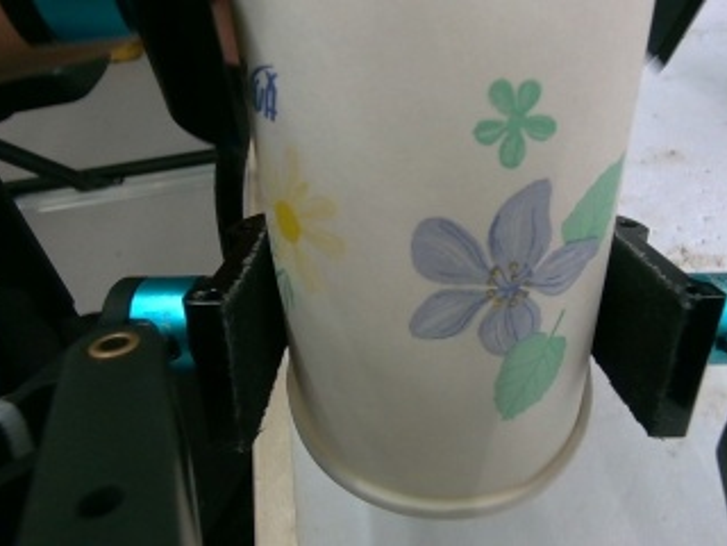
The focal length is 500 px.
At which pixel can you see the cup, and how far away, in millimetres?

(x=446, y=228), 66 mm

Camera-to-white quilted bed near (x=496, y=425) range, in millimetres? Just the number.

Not found

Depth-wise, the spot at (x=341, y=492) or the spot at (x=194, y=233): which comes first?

spot at (x=341, y=492)

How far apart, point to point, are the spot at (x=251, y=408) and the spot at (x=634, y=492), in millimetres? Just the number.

125

